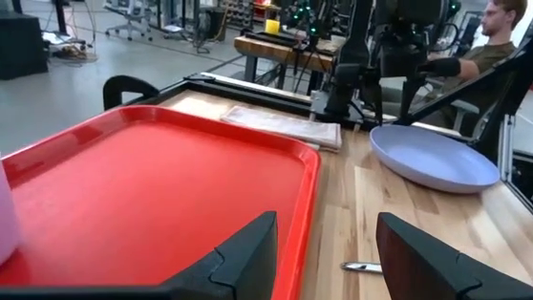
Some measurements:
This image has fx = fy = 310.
Operator: Along the gripper's forward direction, how far do the fingertips have left to the tray seen at (139, 187)?
Robot: Roughly 25.9 cm ahead of the tips.
Operator: Could you tell me how far to the left or right the tray seen at (139, 187) is from the fingers?
Robot: Roughly 21.6 cm to the left for the tray seen at (139, 187).
